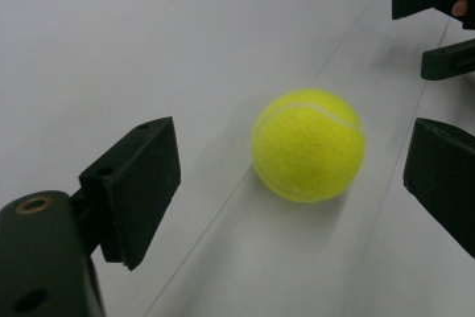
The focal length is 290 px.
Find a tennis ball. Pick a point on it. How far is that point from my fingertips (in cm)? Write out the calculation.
Where the fingertips would meet: pixel (287, 146), depth ~ 10.8 cm
Tennis ball: pixel (308, 141), depth ~ 14.2 cm
Ahead = object depth - fingertip depth = 14.2 - 10.8 = 3.4 cm
Right of the fingertips ~ 1.2 cm
Down from the fingertips ~ -0.4 cm
Total distance = sqrt(ahead**2 + right**2 + down**2) = sqrt(3.4**2 + 1.2**2 + (-0.4)**2) = 3.6 cm
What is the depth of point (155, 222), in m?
0.09
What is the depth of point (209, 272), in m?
0.16
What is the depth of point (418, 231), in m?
0.20
